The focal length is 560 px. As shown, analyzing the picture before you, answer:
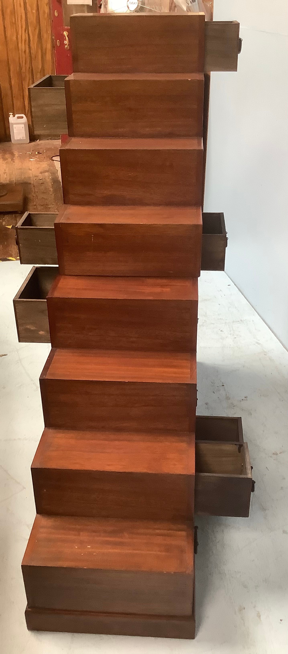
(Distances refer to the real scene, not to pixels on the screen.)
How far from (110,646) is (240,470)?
0.59 m

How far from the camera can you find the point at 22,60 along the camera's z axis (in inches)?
224

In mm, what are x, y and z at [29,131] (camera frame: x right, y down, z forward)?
(-1233, -2101, 6055)

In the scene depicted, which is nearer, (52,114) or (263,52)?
(52,114)

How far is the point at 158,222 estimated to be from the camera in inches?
59.1

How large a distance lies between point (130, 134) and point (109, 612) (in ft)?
4.30

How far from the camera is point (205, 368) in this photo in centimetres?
254

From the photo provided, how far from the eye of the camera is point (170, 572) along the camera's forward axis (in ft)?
4.59

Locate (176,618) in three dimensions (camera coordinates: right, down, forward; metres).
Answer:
(0.09, 0.77, 1.48)

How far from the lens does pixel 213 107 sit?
324 cm

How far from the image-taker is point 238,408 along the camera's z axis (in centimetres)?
230

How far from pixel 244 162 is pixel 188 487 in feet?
6.37

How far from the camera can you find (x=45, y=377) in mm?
1484

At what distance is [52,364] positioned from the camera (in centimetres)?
154

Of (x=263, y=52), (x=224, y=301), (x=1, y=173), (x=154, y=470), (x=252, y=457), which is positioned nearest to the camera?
(x=154, y=470)

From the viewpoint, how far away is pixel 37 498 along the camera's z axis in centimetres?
152

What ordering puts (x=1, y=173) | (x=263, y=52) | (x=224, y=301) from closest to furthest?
1. (x=263, y=52)
2. (x=224, y=301)
3. (x=1, y=173)

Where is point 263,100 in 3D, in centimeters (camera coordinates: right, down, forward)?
(55, -104, 257)

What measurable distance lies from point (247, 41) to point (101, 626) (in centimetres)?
253

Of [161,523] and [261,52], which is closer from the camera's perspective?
[161,523]

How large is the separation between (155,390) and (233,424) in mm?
544

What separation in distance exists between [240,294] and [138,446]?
181 centimetres

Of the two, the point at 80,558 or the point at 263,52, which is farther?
the point at 263,52
